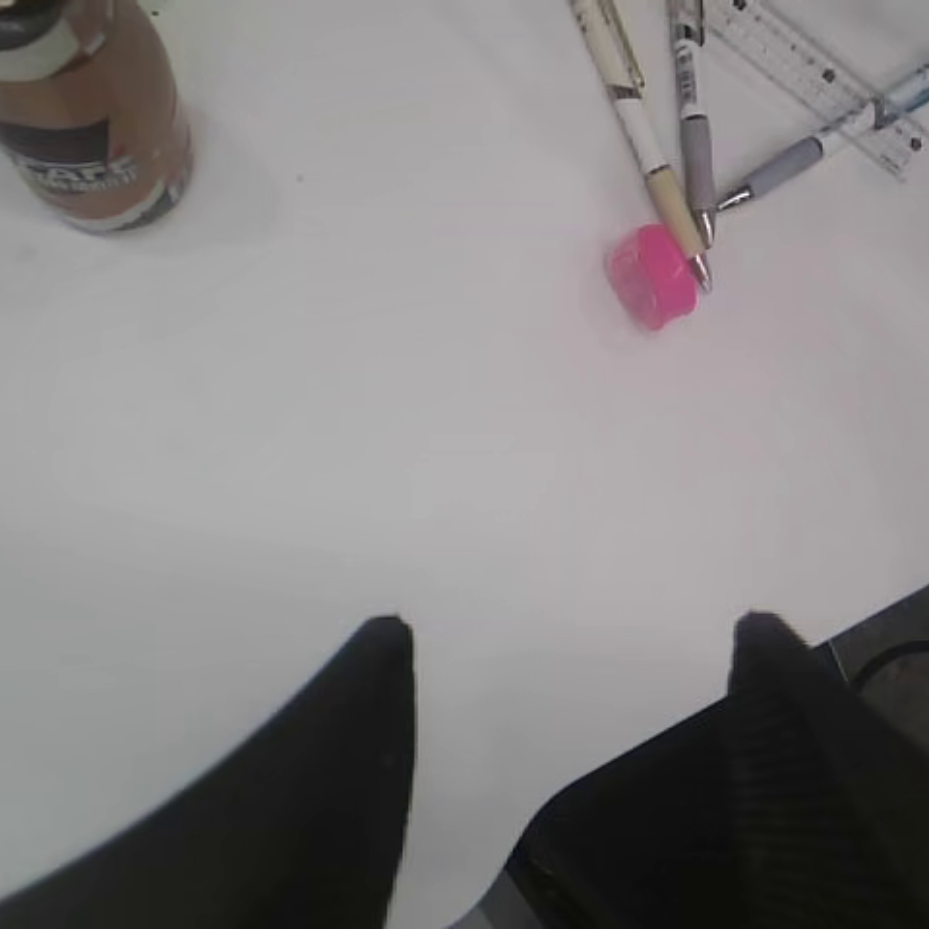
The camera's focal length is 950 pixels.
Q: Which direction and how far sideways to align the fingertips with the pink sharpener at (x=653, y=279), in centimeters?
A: 3.2 centimeters to the right
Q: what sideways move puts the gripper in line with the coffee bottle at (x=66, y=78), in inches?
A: 5.2 inches to the left
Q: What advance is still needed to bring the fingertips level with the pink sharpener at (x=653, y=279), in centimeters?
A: 26.0 centimeters
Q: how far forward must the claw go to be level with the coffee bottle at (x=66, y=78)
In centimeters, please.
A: 16.5 centimeters
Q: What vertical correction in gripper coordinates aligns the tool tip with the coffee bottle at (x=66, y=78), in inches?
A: 2.7 inches up
